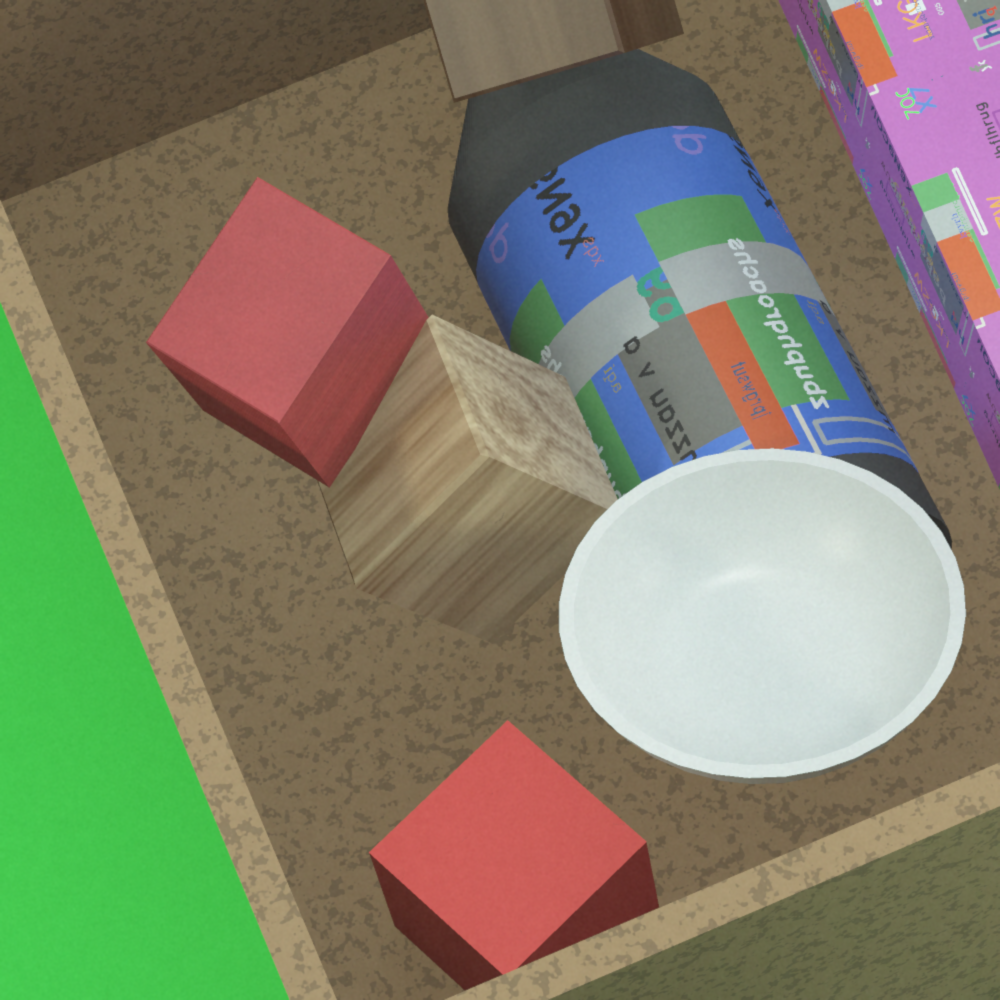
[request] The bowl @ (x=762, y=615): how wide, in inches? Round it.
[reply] 3
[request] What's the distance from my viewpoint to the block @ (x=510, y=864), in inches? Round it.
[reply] 34
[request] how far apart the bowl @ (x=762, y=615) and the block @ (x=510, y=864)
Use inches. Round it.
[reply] 3
